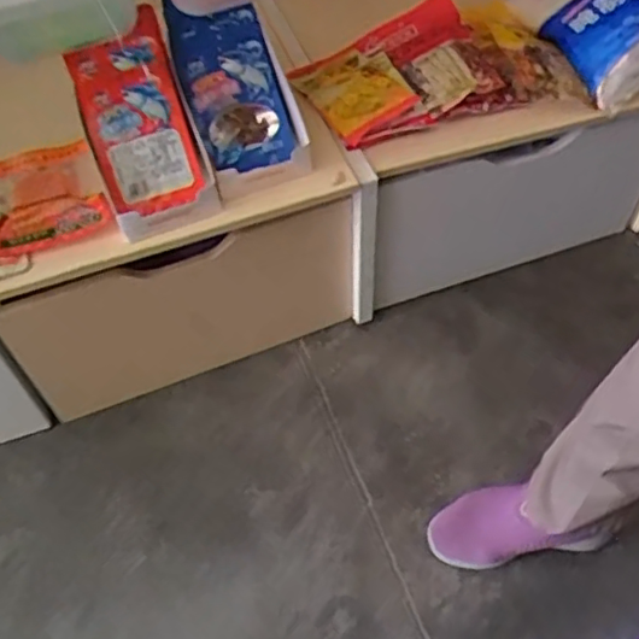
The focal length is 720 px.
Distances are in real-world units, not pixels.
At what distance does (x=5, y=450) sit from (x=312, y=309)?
510 mm

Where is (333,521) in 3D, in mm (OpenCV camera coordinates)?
(19, 276, 985)

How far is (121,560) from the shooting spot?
958 mm

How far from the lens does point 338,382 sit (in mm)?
1091

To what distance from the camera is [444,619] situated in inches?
35.80

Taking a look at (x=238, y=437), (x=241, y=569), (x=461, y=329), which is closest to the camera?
(x=241, y=569)

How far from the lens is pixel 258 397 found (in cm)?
108.0

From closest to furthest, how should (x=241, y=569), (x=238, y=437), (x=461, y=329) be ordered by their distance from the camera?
1. (x=241, y=569)
2. (x=238, y=437)
3. (x=461, y=329)

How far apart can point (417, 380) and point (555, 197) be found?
384 mm

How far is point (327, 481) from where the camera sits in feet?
3.351

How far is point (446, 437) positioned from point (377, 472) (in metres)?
0.117

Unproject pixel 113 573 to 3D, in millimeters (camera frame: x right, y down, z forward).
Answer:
(-273, 337, 952)

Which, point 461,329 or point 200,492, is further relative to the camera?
point 461,329

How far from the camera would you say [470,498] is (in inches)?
38.55

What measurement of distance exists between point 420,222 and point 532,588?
0.529 metres

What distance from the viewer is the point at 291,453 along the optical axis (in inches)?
40.92

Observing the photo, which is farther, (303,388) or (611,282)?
(611,282)

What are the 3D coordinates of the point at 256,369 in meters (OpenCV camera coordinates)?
(-0.097, 0.077, 1.100)

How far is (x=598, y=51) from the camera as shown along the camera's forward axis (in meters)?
0.958

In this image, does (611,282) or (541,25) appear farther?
(611,282)

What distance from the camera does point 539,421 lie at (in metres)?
1.064

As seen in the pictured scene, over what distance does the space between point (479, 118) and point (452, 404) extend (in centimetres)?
41.6

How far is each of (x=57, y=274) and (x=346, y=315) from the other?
46.2cm
